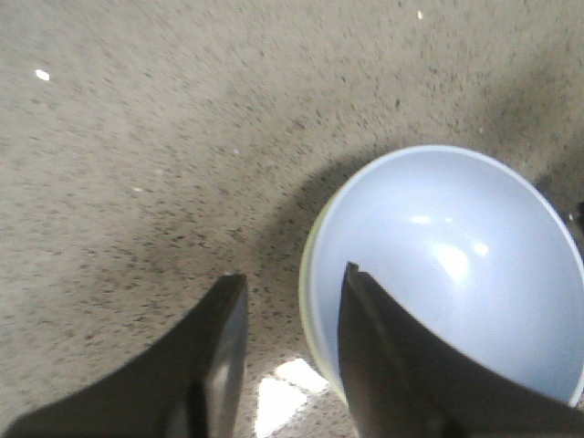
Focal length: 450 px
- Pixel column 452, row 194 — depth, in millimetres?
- The camera is 242 mm from pixel column 452, row 194.
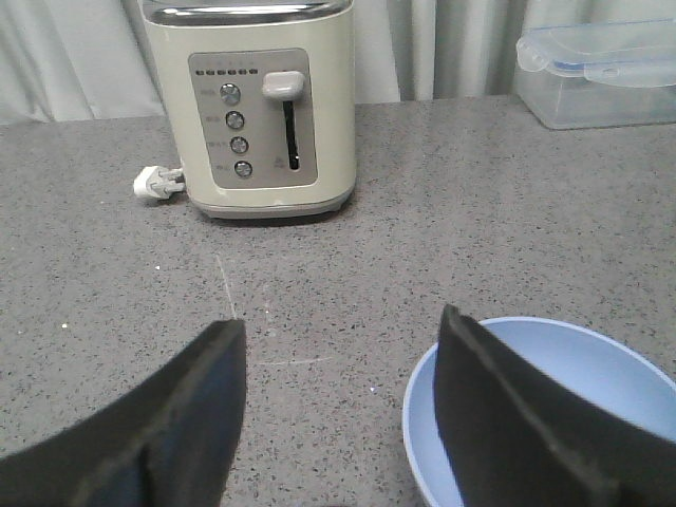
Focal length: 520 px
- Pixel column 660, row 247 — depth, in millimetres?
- The camera is 411 mm from pixel column 660, row 247.
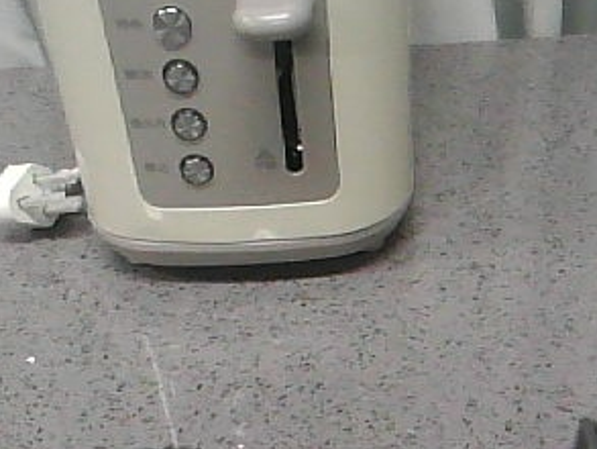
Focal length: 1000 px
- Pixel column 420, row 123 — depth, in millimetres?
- The camera is 570 mm from pixel column 420, row 123.
